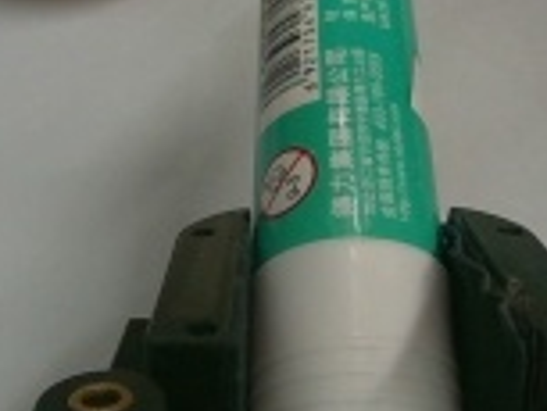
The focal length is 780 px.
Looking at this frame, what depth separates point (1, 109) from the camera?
0.599ft

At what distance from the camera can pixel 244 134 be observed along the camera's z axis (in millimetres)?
185

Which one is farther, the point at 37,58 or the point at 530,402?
the point at 37,58

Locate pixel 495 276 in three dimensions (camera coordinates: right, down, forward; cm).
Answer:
(2.2, 0.7, 7.8)

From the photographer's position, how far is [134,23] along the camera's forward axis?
0.199 meters

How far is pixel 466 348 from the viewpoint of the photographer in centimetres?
7.9

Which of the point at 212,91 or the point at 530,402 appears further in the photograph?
the point at 212,91

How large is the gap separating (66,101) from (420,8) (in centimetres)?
9.5

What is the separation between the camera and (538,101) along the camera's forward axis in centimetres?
19.8

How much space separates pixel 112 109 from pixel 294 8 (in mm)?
92

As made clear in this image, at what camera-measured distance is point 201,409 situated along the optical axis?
0.070 meters

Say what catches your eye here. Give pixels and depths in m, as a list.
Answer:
- green glue stick [341, 123]: 0.090 m

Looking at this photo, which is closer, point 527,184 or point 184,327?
point 184,327

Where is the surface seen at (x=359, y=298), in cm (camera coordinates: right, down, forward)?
(0.9, 1.0, 7.9)

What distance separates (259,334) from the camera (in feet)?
0.269

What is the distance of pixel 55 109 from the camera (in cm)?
18.4

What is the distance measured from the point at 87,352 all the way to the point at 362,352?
0.094 metres
